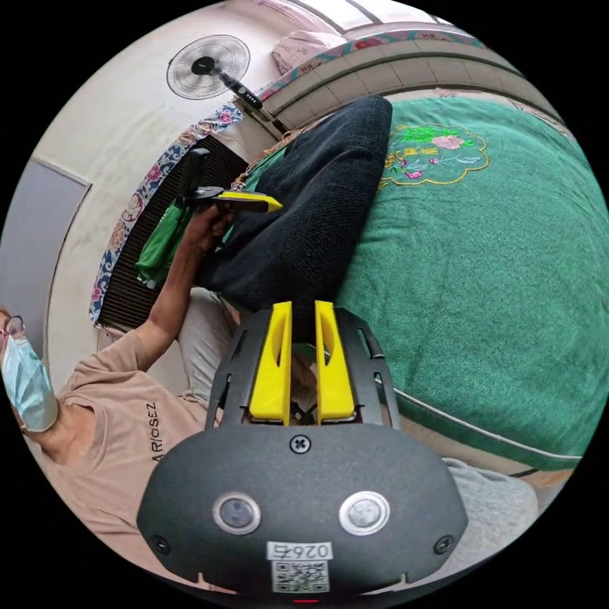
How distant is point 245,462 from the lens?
0.041 metres

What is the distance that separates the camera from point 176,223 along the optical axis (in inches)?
24.56

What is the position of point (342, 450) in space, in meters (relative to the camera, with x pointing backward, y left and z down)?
(-0.044, -0.010, 0.043)

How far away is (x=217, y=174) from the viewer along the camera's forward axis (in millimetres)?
1127

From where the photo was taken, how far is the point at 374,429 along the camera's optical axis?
4.9 cm

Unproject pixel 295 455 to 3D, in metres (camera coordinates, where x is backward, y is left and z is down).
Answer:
(-0.043, 0.004, 0.043)

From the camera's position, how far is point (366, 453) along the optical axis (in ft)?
0.140

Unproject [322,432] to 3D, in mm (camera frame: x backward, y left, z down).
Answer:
(-49, -5, 39)

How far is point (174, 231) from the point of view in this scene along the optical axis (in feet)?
2.039

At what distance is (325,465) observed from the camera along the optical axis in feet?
0.134

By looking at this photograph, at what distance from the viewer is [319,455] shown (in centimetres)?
4.3

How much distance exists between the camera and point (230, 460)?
4.0cm
